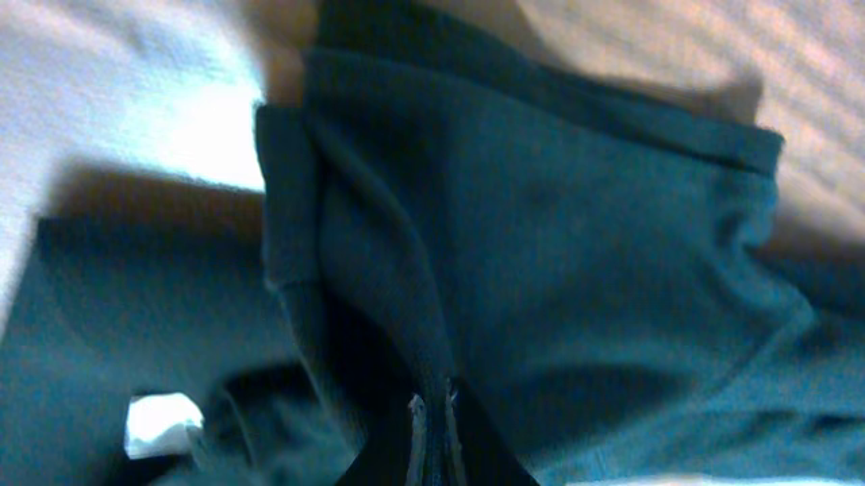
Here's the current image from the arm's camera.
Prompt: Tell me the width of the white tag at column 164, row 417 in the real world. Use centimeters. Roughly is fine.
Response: My estimate is 3cm.

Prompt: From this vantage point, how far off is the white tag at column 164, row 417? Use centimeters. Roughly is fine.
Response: It's about 16cm away.

